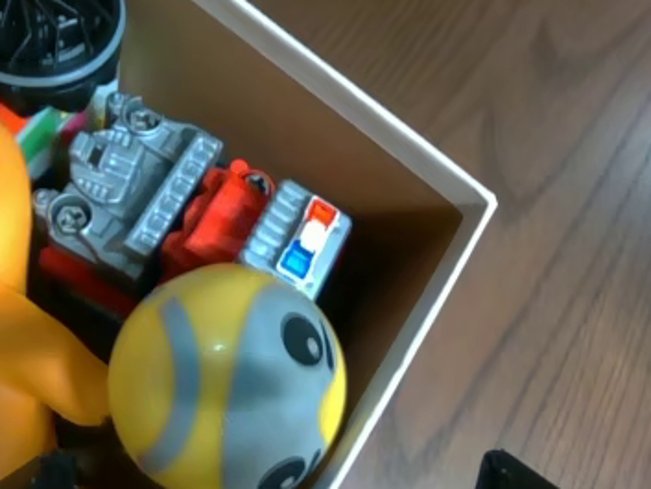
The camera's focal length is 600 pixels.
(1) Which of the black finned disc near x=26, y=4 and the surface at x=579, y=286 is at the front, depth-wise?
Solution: The black finned disc near x=26, y=4
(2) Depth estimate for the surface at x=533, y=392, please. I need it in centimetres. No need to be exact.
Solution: About 28 centimetres
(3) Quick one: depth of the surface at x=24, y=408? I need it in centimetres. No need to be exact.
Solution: About 14 centimetres
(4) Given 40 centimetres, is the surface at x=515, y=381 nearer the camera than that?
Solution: Yes
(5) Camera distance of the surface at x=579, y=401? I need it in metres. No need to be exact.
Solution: About 0.29 metres
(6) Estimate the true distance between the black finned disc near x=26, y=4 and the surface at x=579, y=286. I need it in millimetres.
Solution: About 273 millimetres
